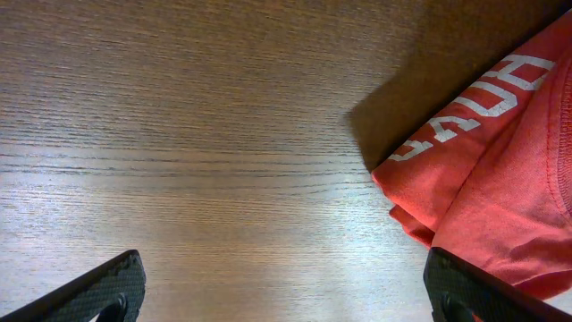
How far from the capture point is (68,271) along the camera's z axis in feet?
0.718

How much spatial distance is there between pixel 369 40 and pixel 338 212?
0.123 m

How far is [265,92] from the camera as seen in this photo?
16.2cm

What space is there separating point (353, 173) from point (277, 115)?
0.231 ft

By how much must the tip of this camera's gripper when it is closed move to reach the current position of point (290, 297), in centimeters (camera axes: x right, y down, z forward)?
(0.4, 9.6, 18.1)

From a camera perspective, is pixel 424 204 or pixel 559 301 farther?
pixel 559 301

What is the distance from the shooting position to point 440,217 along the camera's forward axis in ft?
0.553

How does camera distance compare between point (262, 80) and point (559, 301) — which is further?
point (559, 301)

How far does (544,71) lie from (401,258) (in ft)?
0.606

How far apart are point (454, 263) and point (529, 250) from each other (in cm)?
12.7

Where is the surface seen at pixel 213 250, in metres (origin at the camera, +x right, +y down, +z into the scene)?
(-0.058, 0.070, 0.227)

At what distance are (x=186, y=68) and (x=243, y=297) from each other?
209 millimetres

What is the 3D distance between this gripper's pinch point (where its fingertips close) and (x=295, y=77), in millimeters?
103

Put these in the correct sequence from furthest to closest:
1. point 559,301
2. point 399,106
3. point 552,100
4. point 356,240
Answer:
point 559,301
point 356,240
point 399,106
point 552,100

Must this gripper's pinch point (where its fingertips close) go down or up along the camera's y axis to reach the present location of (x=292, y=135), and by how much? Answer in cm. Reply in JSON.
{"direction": "up", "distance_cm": 5.0}

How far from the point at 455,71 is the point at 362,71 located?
0.189 ft

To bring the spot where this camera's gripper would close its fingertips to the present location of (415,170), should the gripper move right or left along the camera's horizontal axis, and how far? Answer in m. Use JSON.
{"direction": "right", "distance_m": 0.075}

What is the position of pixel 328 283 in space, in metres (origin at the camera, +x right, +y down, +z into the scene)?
(0.039, 0.114, 0.272)

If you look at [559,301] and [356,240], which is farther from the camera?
[559,301]

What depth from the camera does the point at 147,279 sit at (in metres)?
0.236

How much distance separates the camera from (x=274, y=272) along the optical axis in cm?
25.2

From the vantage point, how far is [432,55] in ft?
0.536

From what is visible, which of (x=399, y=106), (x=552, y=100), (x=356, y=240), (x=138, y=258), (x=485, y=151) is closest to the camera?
(x=138, y=258)

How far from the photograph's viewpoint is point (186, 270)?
0.773ft

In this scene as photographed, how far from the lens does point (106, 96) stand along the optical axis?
152mm

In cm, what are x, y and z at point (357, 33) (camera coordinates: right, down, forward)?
(3.7, -6.7, 15.1)

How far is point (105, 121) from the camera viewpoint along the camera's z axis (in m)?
0.159
